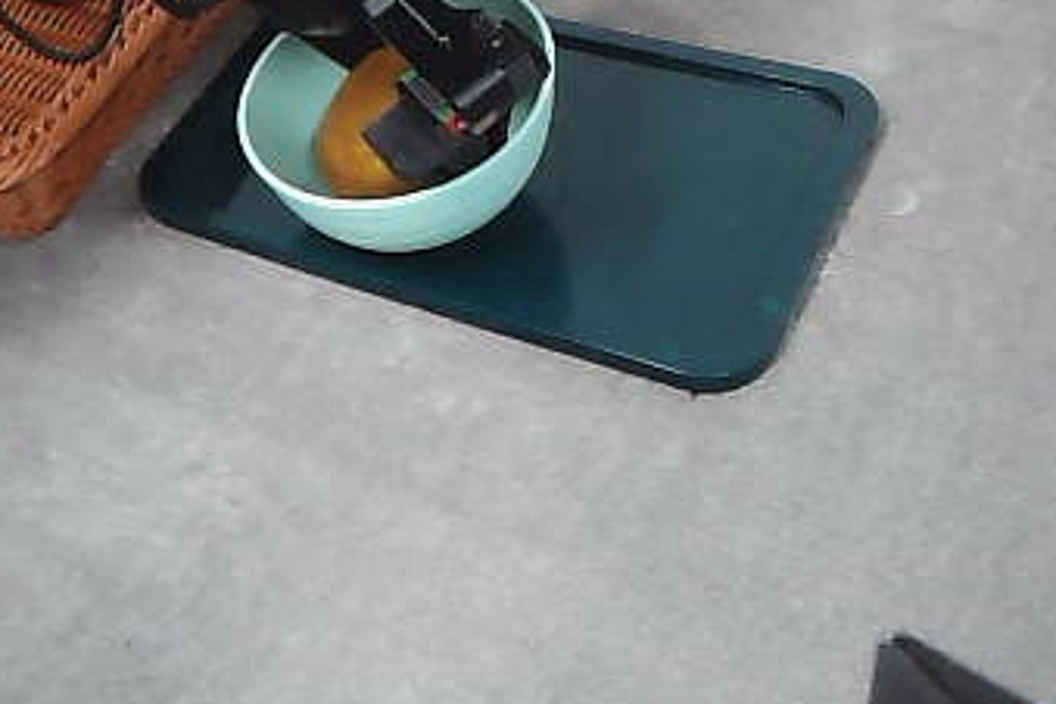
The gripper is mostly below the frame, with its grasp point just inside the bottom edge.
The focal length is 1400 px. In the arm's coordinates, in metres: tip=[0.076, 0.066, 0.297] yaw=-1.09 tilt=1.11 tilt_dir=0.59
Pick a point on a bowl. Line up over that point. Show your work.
Bowl: pixel (493, 179)
Going straight down, the gripper lands: below the picture
Gap right in the picture ≈ 0.004 m
Gap up in the picture ≈ 0.309 m
Picture right, in the arm's axes = (cos(yaw), sin(yaw)) = (cos(-1.09), sin(-1.09)) = (0.462, -0.887)
Picture up, in the arm's axes = (-sin(yaw), cos(yaw)) = (0.887, 0.462)
Move = gap right · picture right + gap up · picture up = 0.004 · (0.462, -0.887) + 0.309 · (0.887, 0.462) = (0.276, 0.139) m
New position = tip + move = (0.076, 0.066) + (0.276, 0.139) = (0.352, 0.205) m
Distance to move = √(0.276² + 0.139²) = 0.309 m
Lined up already (within 0.02 m)? 0.309 ≥ 0.02, so no
